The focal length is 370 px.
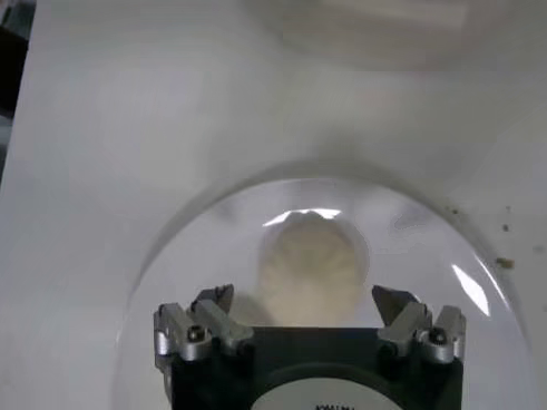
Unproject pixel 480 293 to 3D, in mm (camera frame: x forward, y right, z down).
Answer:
(280, 162, 69)

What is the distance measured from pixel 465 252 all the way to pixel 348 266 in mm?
91

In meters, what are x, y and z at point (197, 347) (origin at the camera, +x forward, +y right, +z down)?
(0.143, -0.029, 0.055)

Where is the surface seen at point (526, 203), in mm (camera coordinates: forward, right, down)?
(303, 214, -1)

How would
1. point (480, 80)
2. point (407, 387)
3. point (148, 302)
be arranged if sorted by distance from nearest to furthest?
1. point (407, 387)
2. point (148, 302)
3. point (480, 80)

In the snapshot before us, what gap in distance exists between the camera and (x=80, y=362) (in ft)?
1.007

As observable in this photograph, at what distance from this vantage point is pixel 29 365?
309 mm

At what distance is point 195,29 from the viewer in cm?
35.2

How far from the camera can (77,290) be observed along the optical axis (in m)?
0.318

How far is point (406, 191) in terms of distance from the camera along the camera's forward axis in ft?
1.027

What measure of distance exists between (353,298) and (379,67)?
206 mm

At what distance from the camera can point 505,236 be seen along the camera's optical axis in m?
0.300

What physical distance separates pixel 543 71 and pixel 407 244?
0.667 feet

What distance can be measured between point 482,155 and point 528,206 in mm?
57

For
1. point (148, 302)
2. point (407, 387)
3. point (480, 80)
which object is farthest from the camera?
point (480, 80)

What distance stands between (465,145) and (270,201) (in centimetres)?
17.7

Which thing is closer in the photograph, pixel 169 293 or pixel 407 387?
pixel 407 387

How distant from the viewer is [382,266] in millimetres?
298

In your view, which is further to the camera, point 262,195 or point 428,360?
point 262,195

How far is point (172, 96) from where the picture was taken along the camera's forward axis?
1.122 feet

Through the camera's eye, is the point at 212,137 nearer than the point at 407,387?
No

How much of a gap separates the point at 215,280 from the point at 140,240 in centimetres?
7.6

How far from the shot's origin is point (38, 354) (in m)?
0.310
